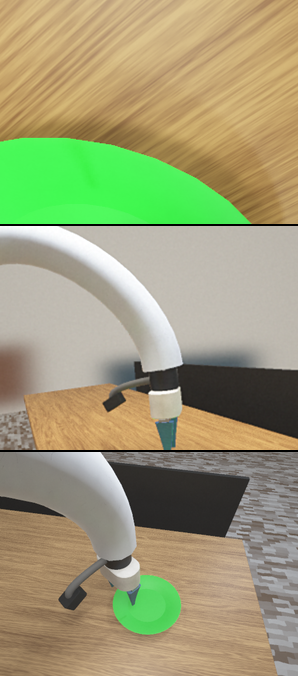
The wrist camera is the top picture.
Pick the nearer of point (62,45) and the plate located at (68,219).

Point (62,45) is the nearer one.

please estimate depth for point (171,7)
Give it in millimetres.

It's about 121 mm away.

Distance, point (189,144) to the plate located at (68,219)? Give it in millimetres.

Roughly 60 mm.

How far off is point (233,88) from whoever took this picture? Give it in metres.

Looks like 0.128 m.

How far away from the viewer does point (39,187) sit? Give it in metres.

About 0.143 m.

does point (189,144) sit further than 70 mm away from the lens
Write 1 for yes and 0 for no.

1

